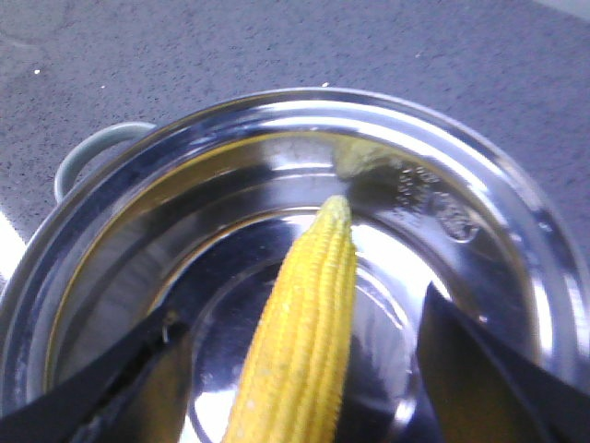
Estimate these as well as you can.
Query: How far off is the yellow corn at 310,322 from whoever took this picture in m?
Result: 0.210 metres
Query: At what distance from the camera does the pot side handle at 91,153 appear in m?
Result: 0.260 metres
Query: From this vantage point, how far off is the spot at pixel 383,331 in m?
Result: 0.278 metres
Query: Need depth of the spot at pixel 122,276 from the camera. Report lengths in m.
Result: 0.247 metres
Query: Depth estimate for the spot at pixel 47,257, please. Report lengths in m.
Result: 0.207 metres
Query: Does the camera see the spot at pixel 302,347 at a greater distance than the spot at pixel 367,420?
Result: no
